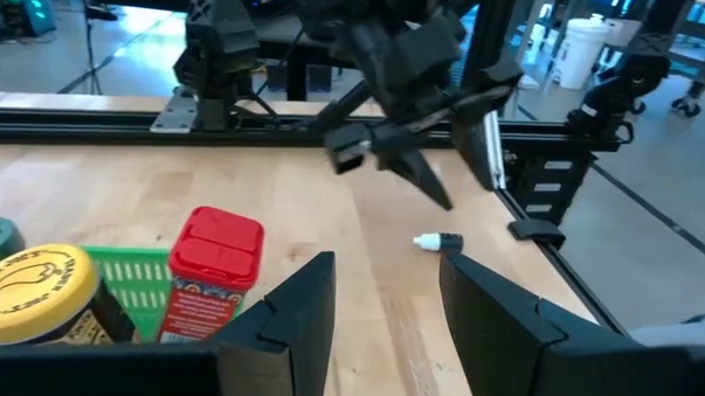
Locate the tiny white bottle with one point. Format: JSON
=> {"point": [435, 241]}
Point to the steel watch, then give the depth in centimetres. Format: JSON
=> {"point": null, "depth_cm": null}
Is the spot at x=645, y=234 at less than 80 cm from the camera? Format: JSON
=> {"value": false}
